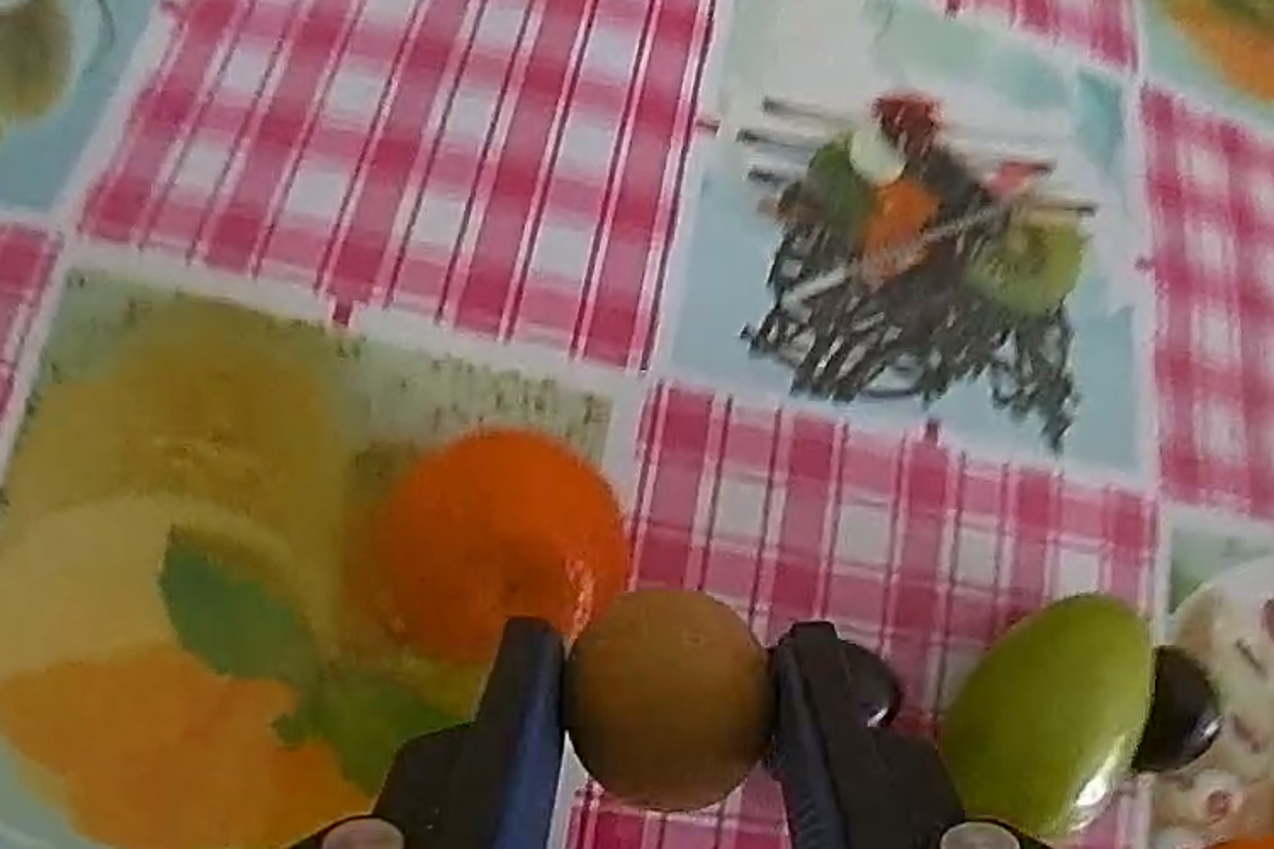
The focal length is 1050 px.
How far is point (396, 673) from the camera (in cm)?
17.9
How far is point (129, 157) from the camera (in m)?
0.199
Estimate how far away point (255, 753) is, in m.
0.168
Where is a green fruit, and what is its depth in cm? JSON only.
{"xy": [1040, 730], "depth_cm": 16.9}
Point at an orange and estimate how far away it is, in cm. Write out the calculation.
Location: (501, 523)
Edge pixels: (378, 578), (617, 506)
Apparent size = √((617 − 378)² + (578 − 506)²) = 250 px
Real size ≈ 4.1 cm
Depth = focal length × real size ÷ apparent size = 1050 × 4.1 ÷ 250 = 17.2 cm
